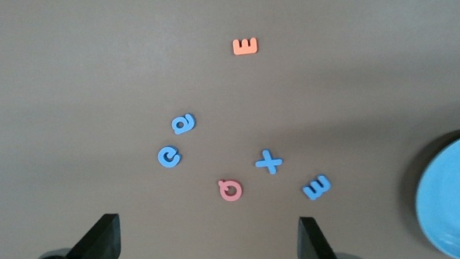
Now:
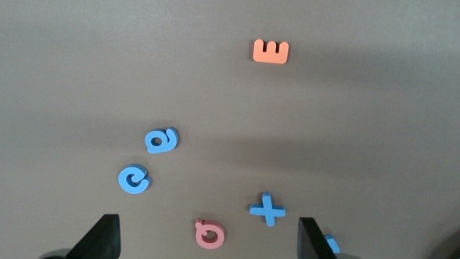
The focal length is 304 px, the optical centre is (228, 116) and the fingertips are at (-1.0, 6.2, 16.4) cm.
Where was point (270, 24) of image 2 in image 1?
[242, 27]
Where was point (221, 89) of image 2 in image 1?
[217, 78]
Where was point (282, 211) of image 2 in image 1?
[279, 160]
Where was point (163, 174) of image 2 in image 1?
[189, 148]
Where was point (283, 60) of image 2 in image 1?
[254, 50]
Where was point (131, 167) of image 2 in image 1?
[165, 147]
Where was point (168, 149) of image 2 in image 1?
[189, 128]
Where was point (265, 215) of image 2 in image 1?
[267, 166]
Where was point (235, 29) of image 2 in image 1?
[219, 36]
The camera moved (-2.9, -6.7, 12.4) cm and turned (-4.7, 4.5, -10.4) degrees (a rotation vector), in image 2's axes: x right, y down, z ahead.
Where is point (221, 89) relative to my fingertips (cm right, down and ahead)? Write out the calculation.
Match in image 1: (217, 78)
Lens distortion: small
Without the rotation = (217, 78) rotated by (4.7, -4.5, 10.4) degrees = (202, 49)
Disparity in y = 49 - 89 = -40 px
Pixels from centre = 49 - 116 = -67 px
Depth = (focal length · move down - pixels from centre · move ahead) / disparity = (304 · (-6.7) - (-67) · 12.4) / (-40) = (-2036.8 - (-830.8)) / (-40) = -1206 / (-40) = 30.1 cm
Right of the camera = (x - centre x) · depth / focal length = (221 - 228) · 30.1 / 304 = -0.7 cm
Down from the camera = (y - centre y) · depth / focal length = (89 - 116) · 30.1 / 304 = -2.7 cm
Offset = (right, down, depth) - fingertips = (-0.7, -2.7, 30.1) - (-1.0, 6.2, 16.4) = (0.3, -8.9, 13.7) cm
If I closed now, would that point be between the fingertips? no
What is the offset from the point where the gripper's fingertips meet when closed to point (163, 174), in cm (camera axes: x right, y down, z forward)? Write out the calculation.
Match in image 1: (189, 148)
Lens distortion: small
Without the rotation = (189, 148) rotated by (4.7, -4.5, 10.4) degrees = (162, 114)
Disparity in y = 114 - 174 = -60 px
Pixels from centre = 114 - 116 = -2 px
Depth = (focal length · move down - pixels from centre · move ahead) / disparity = (304 · (-6.7) - (-2) · 12.4) / (-60) = (-2036.8 - (-24.8)) / (-60) = -2012 / (-60) = 33.5 cm
Right of the camera = (x - centre x) · depth / focal length = (163 - 228) · 33.5 / 304 = -7.2 cm
Down from the camera = (y - centre y) · depth / focal length = (174 - 116) · 33.5 / 304 = 6.4 cm
Offset = (right, down, depth) - fingertips = (-7.2, 6.4, 33.5) - (-1.0, 6.2, 16.4) = (-6.2, 0.2, 17.1) cm
If I closed now, would that point be between the fingertips? no
